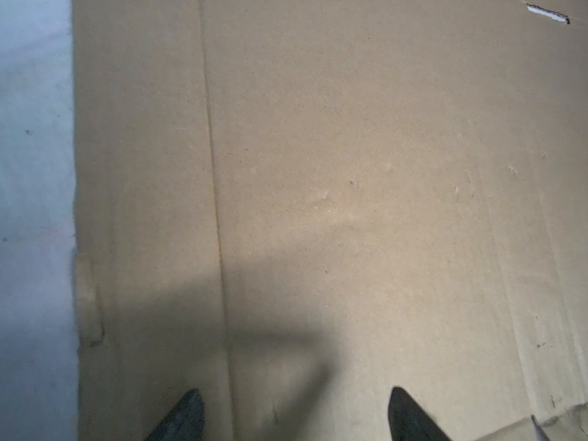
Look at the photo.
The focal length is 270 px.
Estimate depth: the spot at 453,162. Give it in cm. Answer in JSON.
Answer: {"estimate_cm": 17.0}
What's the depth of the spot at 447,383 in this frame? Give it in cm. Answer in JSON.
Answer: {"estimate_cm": 13.0}
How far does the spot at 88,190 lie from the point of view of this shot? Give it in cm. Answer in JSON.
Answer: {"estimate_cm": 10.3}
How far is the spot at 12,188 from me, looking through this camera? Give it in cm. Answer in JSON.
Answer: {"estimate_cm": 9.6}
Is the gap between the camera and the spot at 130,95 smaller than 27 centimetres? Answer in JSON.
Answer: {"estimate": true}
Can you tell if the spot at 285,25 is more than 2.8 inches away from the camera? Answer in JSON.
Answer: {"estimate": true}
